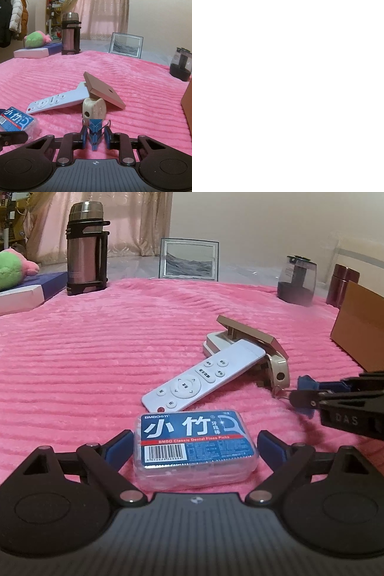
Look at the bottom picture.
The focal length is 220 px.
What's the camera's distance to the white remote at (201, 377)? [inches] 8.9 in
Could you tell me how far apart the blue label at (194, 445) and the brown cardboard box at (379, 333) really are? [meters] 0.342 m
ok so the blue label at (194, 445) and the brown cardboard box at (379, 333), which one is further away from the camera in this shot the brown cardboard box
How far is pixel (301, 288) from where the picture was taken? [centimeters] 57.7 cm
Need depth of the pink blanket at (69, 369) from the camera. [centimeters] 24.8 cm
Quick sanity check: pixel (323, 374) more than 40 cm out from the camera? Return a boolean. false
